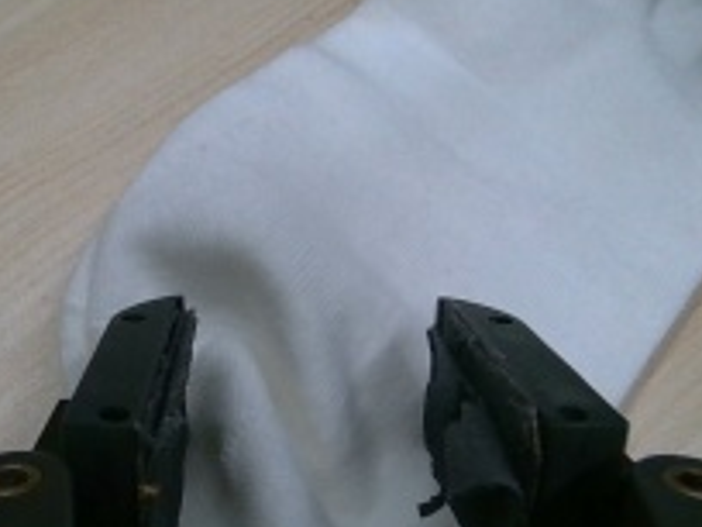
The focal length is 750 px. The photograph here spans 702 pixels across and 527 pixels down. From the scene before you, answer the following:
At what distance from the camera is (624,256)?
13.5 centimetres

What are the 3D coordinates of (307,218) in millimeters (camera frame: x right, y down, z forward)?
(-7, -6, 111)

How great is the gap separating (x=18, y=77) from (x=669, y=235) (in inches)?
4.97

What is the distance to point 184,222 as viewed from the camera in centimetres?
10.3

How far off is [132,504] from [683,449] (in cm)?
9.8

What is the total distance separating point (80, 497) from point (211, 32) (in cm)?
11.4

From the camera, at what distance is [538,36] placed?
0.522 feet

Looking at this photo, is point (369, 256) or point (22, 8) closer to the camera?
point (369, 256)

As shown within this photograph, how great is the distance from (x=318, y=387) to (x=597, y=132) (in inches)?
3.09

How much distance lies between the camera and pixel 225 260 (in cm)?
10.2

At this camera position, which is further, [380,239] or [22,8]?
[22,8]

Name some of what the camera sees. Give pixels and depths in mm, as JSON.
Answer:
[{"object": "sock", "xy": [480, 132], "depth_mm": 138}]

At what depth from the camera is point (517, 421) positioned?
0.076 meters

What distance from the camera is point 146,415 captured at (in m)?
0.070

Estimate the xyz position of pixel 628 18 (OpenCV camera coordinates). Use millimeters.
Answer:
(56, -50, 168)

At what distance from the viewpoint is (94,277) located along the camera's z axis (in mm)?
104

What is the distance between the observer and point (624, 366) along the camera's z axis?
127 millimetres
